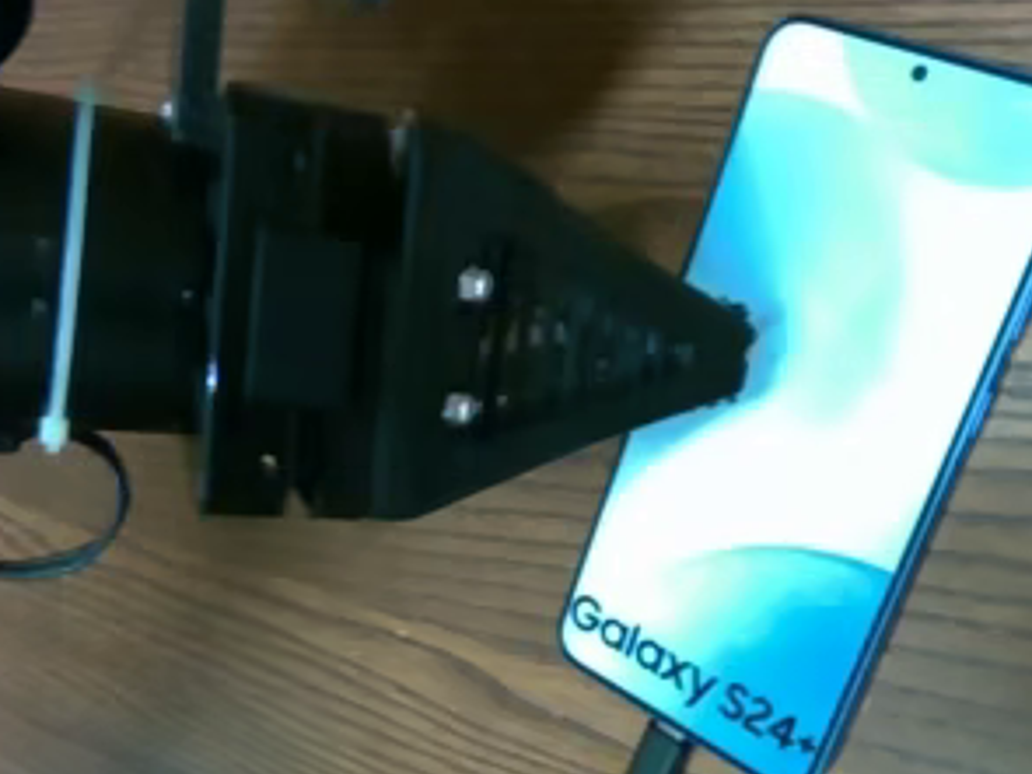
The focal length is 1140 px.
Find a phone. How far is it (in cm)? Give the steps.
Pixel: (911, 152)
Edges: (689, 736), (945, 54)
Apparent span = √((945 − 689)² + (736 − 54)²) = 728 px
True span ≈ 15.6 cm
Depth = focal length × true span / apparent span = 1140 × 15.6 / 728 = 24.4 cm
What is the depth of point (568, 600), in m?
0.28
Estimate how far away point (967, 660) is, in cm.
24.1
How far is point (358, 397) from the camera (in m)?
0.19
